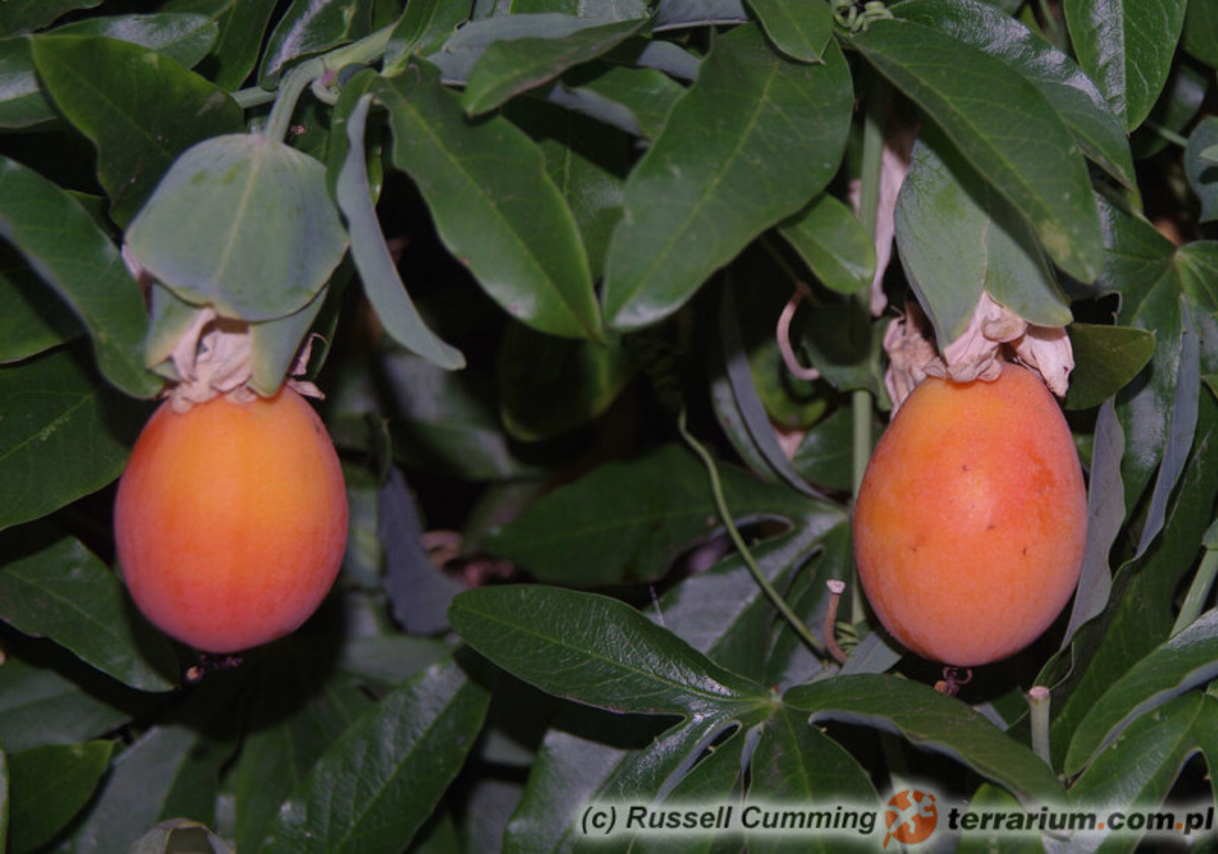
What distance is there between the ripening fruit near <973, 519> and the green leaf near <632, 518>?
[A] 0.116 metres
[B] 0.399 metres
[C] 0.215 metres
[A]
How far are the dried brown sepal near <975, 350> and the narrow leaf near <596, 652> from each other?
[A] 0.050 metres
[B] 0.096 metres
[B]
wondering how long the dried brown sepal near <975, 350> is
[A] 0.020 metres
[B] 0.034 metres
[B]
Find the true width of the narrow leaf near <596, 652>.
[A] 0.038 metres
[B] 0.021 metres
[B]
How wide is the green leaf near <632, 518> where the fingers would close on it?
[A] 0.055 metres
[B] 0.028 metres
[B]
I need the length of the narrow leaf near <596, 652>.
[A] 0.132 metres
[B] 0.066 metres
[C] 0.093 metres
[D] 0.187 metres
[B]
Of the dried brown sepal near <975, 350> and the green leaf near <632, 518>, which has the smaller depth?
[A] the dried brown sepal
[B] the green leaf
[A]
